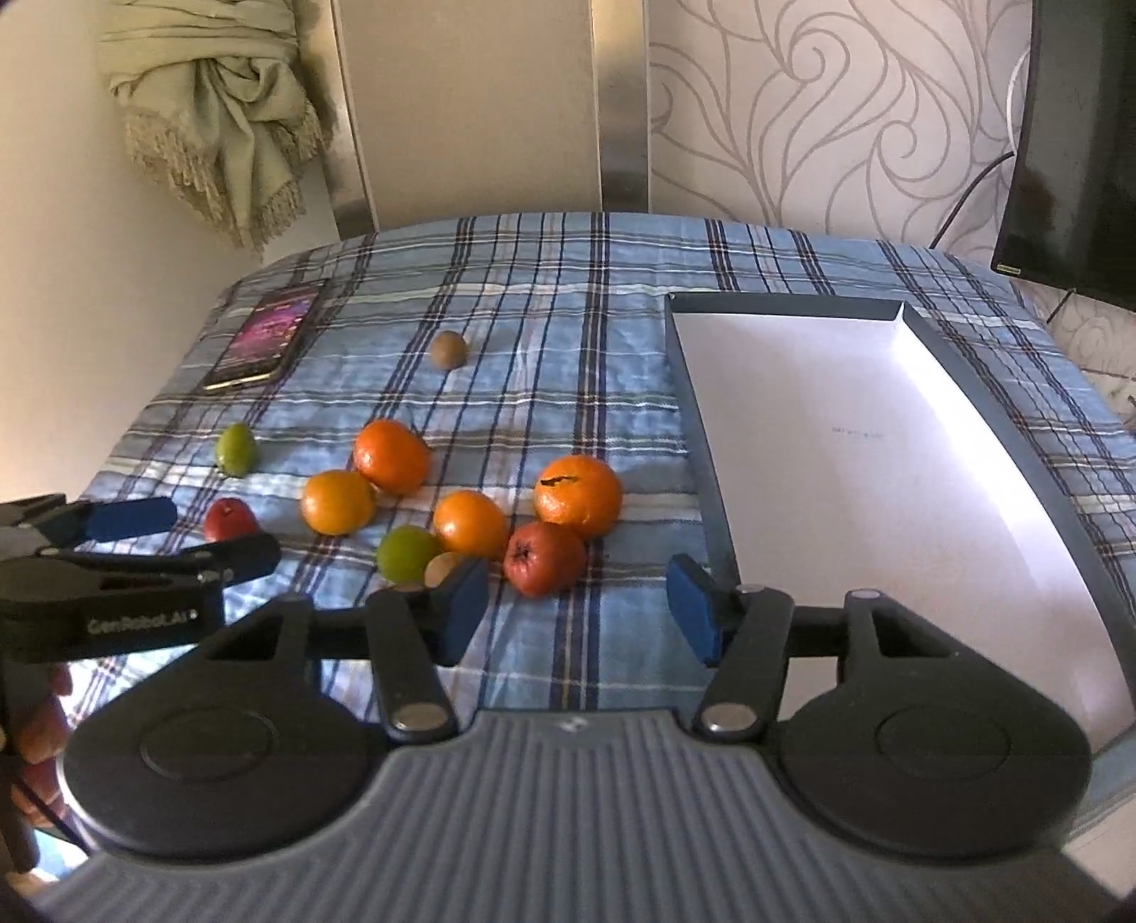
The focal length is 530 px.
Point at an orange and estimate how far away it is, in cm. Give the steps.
Pixel: (577, 495)
Opposite edges: (539, 477), (620, 512)
Span in the image = √((620 − 539)² + (512 − 477)²) = 88 px
True span ≈ 3.7 cm
Distance from the camera = focal length × true span / span in the image = 530 × 3.7 / 88 = 22.3 cm
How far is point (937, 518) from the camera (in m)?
0.214
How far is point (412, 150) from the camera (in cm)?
52.4
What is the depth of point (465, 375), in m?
0.328
